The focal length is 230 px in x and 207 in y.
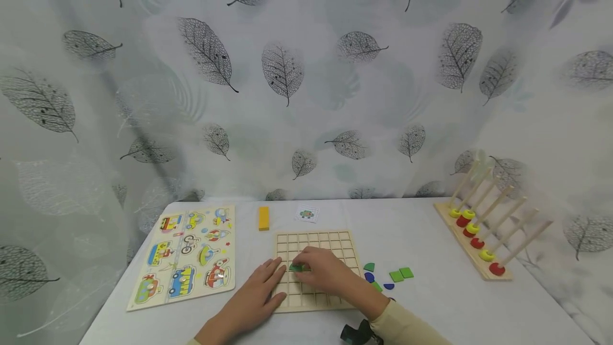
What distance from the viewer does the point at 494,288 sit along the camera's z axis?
53.1 centimetres

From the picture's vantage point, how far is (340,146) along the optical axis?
670 mm

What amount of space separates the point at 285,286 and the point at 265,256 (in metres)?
0.099

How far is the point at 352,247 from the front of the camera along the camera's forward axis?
61.3cm

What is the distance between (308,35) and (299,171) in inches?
15.35

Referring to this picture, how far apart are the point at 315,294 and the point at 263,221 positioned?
0.265 metres

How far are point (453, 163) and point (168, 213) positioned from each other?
0.923 meters

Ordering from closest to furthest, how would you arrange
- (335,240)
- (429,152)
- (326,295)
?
(326,295)
(335,240)
(429,152)

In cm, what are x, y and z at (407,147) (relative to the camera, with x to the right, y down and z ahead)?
(31.2, -8.4, 68.3)

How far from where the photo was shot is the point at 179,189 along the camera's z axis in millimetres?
741

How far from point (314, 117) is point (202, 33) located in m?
0.321

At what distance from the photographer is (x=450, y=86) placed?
55.7 cm

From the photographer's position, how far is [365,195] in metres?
0.782

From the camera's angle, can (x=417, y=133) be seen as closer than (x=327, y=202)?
Yes

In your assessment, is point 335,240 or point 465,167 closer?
point 335,240

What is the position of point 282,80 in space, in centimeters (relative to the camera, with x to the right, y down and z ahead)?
(-5.4, -24.5, 54.1)

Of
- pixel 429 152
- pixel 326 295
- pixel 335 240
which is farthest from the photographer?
pixel 429 152

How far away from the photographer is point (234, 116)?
60.8cm

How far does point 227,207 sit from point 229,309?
35.8 centimetres

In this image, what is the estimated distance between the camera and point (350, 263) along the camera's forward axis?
57.8 centimetres

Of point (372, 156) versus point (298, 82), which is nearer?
point (298, 82)

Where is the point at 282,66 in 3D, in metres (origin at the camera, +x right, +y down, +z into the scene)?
(-0.051, -0.272, 0.523)

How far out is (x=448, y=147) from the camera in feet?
2.285
